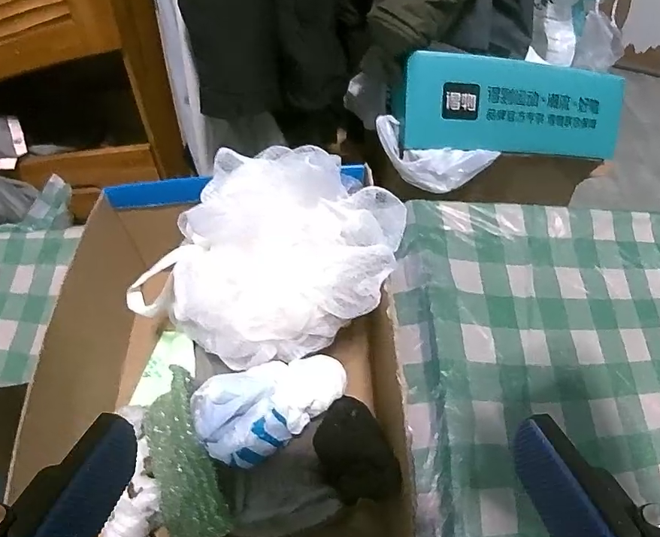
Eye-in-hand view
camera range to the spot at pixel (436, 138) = 598 mm
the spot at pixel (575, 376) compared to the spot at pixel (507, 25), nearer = the spot at pixel (575, 376)
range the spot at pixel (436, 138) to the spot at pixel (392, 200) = 345 mm
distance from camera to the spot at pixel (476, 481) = 290 mm
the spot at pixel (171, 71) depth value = 674 mm
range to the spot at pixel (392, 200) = 297 mm
